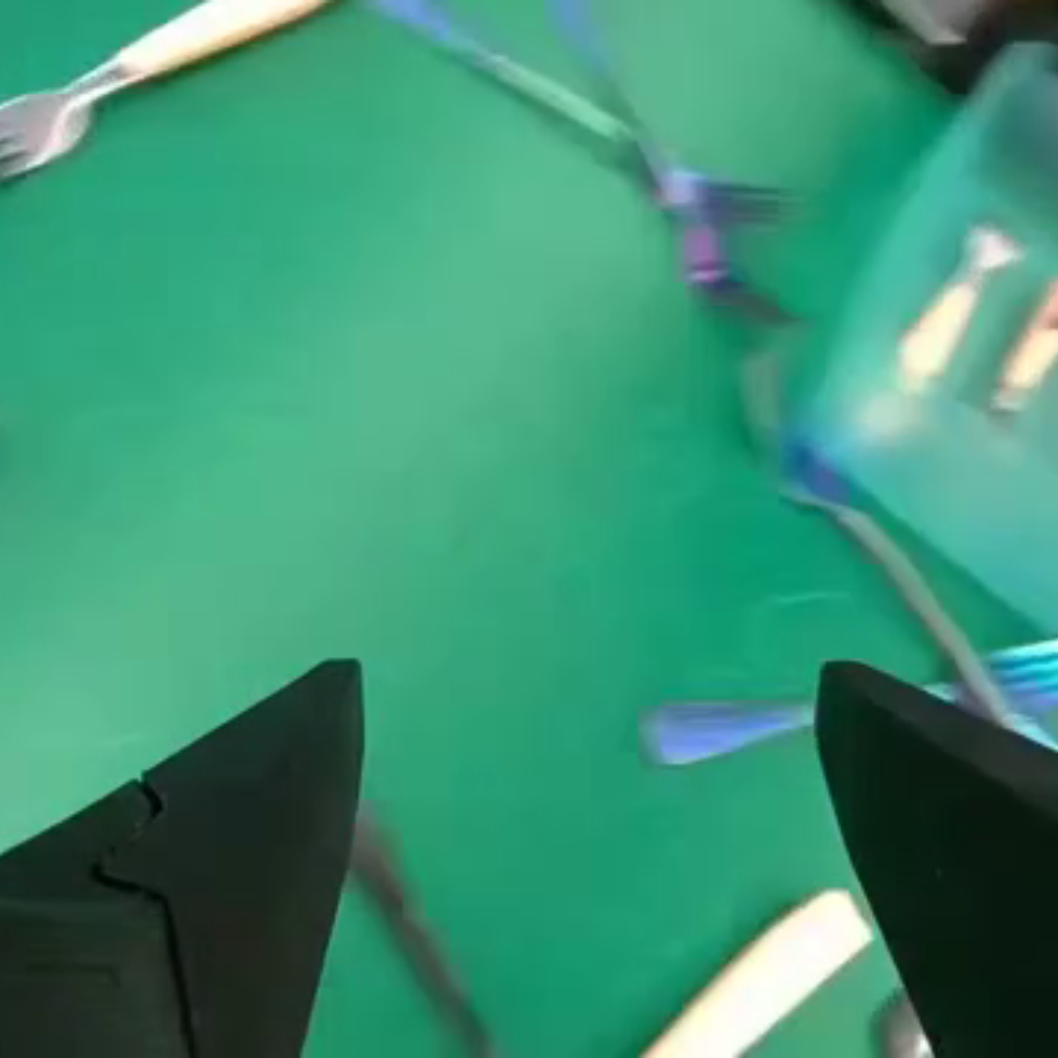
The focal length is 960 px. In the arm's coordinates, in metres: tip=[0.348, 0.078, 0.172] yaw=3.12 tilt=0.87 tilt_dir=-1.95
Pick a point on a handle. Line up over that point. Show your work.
Handle: pixel (812, 938)
Where the gripper would land: (301, 869)
Gap right in the image: about 0.155 m
Gap up in the image: about -0.014 m
Image right, in the arm's axes = (cos(yaw), sin(yaw)) = (cos(3.12), sin(3.12)) = (-1.000, 0.022)
Image up, in the arm's axes = (-sin(yaw), cos(yaw)) = (-0.022, -1.000)
Move = gap right * image right + gap up * image up = 0.155 * (-1.000, 0.022) + (-0.014) * (-0.022, -1.000) = (-0.155, 0.017) m
New position = tip + move = (0.348, 0.078) + (-0.155, 0.017) = (0.193, 0.095) m
Distance to move = sqrt((-0.155)^2 + 0.017^2) = 0.156 m
Lined up before the move (within 0.02 m)? 0.156 >= 0.02, so no
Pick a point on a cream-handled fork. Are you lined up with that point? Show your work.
Cream-handled fork: pixel (22, 130)
Where the gripper would land: (301, 869)
Gap right in the image: about -0.113 m
Gap up in the image: about 0.218 m
Image right, in the arm's axes = (cos(yaw), sin(yaw)) = (cos(3.12), sin(3.12)) = (-1.000, 0.022)
Image up, in the arm's axes = (-sin(yaw), cos(yaw)) = (-0.022, -1.000)
Move = gap right * image right + gap up * image up = -0.113 * (-1.000, 0.022) + 0.218 * (-0.022, -1.000) = (0.108, -0.220) m
New position = tip + move = (0.348, 0.078) + (0.108, -0.220) = (0.456, -0.142) m
Distance to move = sqrt(0.108^2 + (-0.220)^2) = 0.245 m
Lined up (within 0.02 m)? 0.245 >= 0.02, so no
